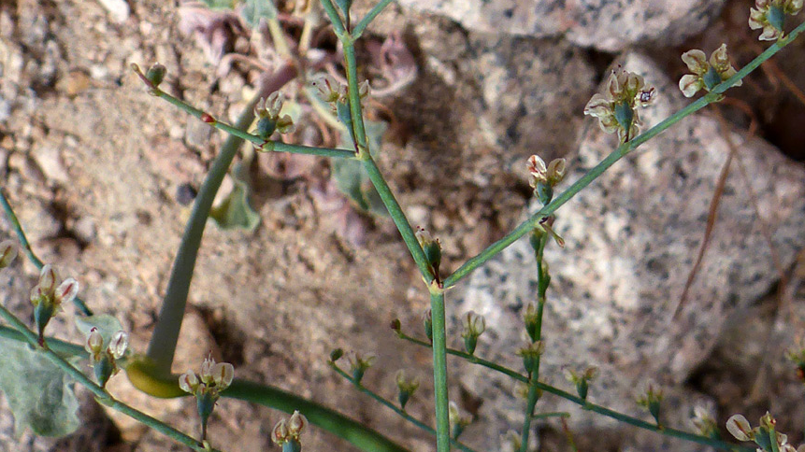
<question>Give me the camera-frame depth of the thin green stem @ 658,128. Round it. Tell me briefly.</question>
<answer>6 inches, roughly.</answer>
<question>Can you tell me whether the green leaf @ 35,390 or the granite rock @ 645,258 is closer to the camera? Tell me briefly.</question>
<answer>The green leaf is nearer.</answer>
